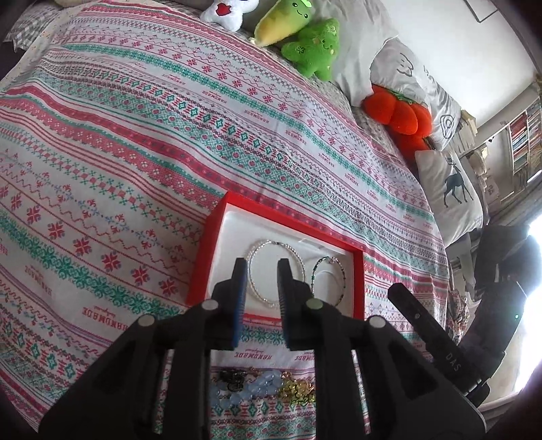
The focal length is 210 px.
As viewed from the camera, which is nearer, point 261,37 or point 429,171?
point 261,37

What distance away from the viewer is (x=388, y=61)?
21.90 inches

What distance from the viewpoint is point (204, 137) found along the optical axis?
0.707 feet

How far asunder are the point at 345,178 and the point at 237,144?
0.722 ft

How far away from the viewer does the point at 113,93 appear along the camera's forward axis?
0.554 feet

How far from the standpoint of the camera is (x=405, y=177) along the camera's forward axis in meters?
0.42

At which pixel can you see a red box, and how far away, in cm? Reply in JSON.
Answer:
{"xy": [205, 257], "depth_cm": 14.9}

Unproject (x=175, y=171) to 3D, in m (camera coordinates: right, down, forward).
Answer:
(-0.084, -0.041, 0.189)

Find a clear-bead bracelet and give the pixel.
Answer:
[297,257]

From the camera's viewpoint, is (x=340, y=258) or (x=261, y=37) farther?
(x=261, y=37)

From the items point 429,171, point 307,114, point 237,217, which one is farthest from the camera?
point 429,171

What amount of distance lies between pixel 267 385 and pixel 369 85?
85.3 centimetres

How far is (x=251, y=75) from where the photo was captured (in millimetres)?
295

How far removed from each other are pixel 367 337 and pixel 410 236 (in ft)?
1.56

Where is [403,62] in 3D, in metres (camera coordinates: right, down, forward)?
(0.587, -0.628, 0.540)

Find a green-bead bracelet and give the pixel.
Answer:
[340, 270]

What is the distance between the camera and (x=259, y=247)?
0.18m

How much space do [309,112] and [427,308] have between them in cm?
50.8

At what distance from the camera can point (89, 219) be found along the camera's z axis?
12.7 cm

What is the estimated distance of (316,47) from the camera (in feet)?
1.29
